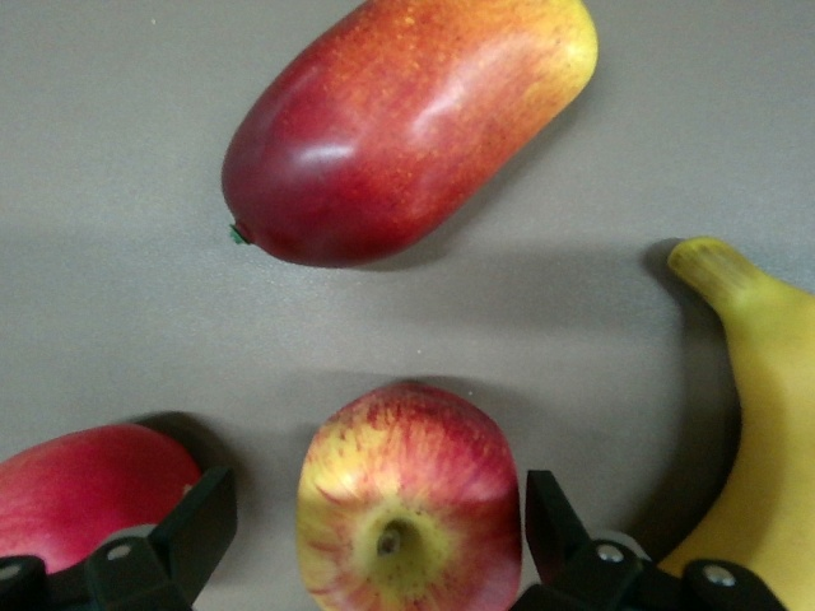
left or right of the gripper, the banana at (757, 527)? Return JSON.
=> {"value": "right"}
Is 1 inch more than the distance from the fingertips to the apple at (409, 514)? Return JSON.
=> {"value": false}
